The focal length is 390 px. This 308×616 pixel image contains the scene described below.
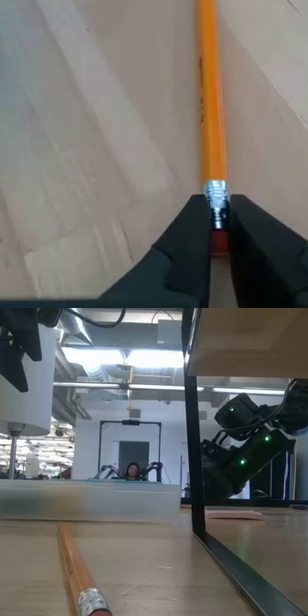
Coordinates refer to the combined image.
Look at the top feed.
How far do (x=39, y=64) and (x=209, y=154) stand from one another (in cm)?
6.8

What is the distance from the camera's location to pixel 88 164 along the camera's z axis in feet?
0.391

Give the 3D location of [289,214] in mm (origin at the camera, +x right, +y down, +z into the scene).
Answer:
(40, 18, 112)

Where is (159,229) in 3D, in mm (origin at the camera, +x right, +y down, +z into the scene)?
(2, 21, 110)

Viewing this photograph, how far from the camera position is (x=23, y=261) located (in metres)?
0.105

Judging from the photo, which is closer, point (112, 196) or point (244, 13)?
point (112, 196)

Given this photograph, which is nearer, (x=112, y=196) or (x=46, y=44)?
(x=112, y=196)

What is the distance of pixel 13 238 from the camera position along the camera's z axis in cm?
10.8

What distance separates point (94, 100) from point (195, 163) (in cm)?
4.0

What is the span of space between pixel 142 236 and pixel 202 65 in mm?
62

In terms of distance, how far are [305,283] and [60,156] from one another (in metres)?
0.082

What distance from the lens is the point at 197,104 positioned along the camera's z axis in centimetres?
13.0

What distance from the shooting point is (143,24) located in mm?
147

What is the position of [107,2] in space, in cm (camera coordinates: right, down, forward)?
(-1.8, -5.9, 15.3)

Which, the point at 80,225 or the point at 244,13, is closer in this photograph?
the point at 80,225

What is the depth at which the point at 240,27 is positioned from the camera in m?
0.148

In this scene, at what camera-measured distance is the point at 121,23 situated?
14.8 cm

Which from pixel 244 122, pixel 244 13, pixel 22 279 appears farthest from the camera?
pixel 244 13

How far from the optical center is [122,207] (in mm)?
113

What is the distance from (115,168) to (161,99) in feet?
0.098

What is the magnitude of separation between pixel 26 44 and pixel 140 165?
63mm

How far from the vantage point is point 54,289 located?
102 mm

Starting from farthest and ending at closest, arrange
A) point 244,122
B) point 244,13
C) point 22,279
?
point 244,13
point 244,122
point 22,279
